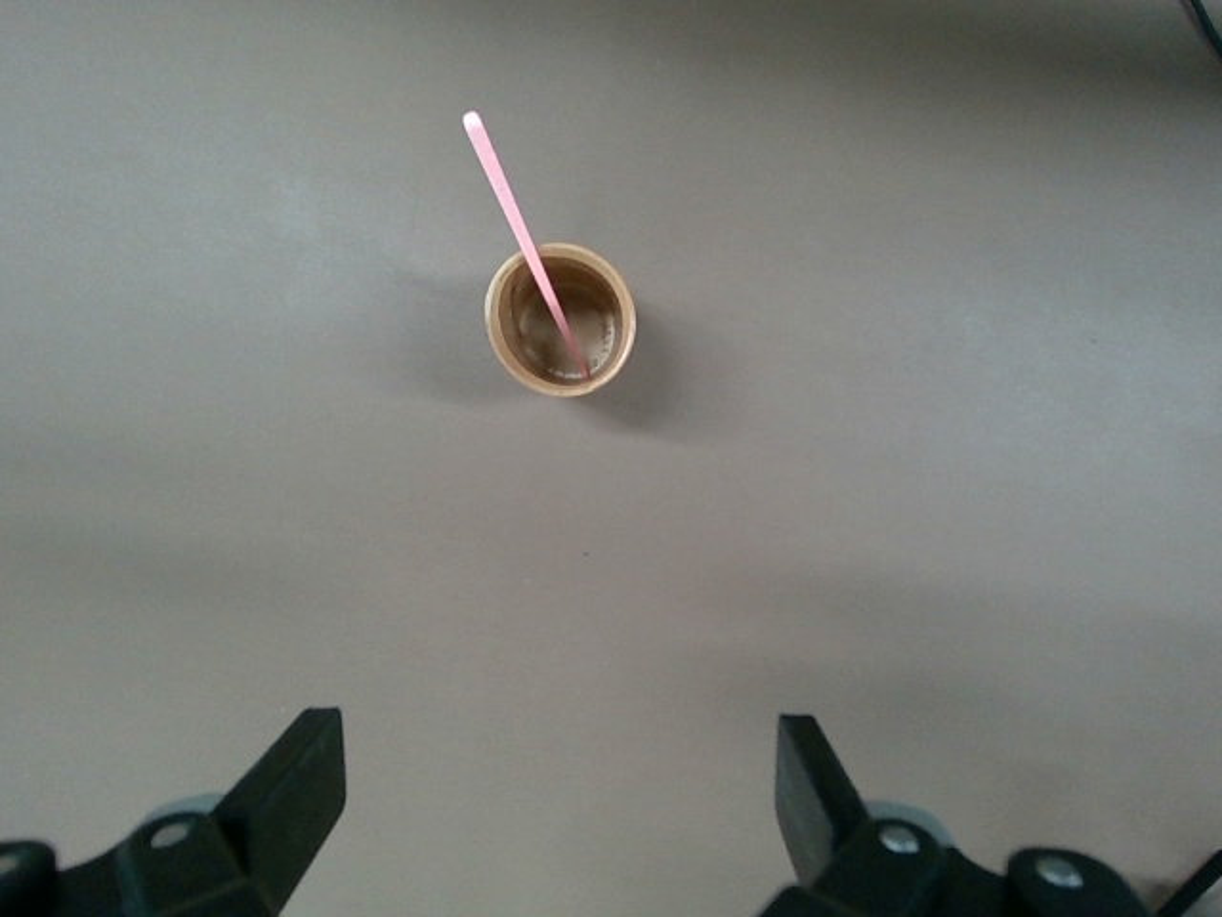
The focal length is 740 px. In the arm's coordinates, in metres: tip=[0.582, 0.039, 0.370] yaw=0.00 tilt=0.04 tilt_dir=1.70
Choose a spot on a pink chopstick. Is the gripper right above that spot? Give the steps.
Pink chopstick: pixel (472, 123)
Where the gripper would land: (598, 502)
Error right in the image ≈ -0.047 m
Error up in the image ≈ 0.190 m
Image right, in the arm's axes = (cos(yaw), sin(yaw)) = (cos(0.00), sin(0.00)) = (1.000, 0.000)
Image up, in the arm's axes = (-sin(yaw), cos(yaw)) = (0.000, 1.000)
Move = error right · image right + error up · image up = -0.047 · (1.000, 0.000) + 0.190 · (0.000, 1.000) = (-0.047, 0.190) m
Target = tip + move = (0.582, 0.039) + (-0.047, 0.190) = (0.535, 0.229) m
Distance to move = √((-0.047)² + 0.190²) = 0.196 m
Lined up (within 0.02 m)? 0.196 ≥ 0.02, so no
